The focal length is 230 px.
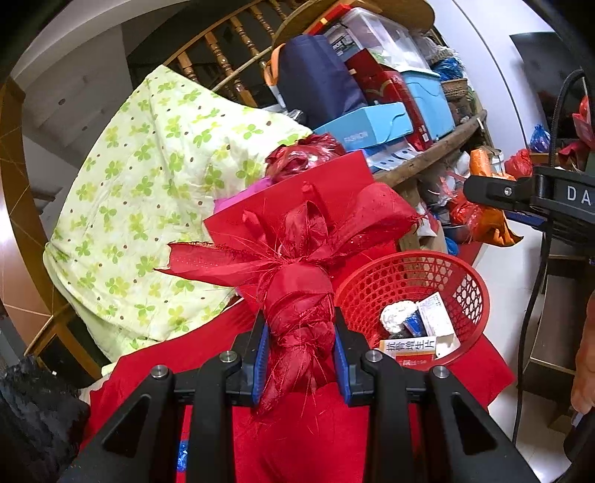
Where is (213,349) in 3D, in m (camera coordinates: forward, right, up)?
(0.622, -0.253, -0.290)

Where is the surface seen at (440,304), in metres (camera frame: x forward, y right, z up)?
(0.327, 0.244, -0.084)

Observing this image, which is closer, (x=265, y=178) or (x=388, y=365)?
(x=388, y=365)

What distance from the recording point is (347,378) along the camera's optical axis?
0.069 m

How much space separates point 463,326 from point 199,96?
125.5 cm

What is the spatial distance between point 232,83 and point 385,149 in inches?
46.35

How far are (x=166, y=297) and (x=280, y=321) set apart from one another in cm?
105.1

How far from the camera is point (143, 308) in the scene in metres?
0.864

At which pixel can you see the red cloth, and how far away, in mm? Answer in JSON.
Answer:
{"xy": [335, 438], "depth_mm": 260}

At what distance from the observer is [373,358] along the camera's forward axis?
0.073 m

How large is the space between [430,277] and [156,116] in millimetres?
1268

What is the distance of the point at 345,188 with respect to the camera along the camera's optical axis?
368 millimetres

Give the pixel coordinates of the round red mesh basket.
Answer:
(413,275)

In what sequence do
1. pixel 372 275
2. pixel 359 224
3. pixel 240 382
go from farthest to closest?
pixel 372 275 > pixel 359 224 > pixel 240 382

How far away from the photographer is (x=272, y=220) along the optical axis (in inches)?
16.54

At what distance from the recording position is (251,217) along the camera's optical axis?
0.414m

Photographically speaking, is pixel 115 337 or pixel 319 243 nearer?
pixel 319 243

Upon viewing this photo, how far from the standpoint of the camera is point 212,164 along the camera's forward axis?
72.7cm

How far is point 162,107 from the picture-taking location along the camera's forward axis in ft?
2.691
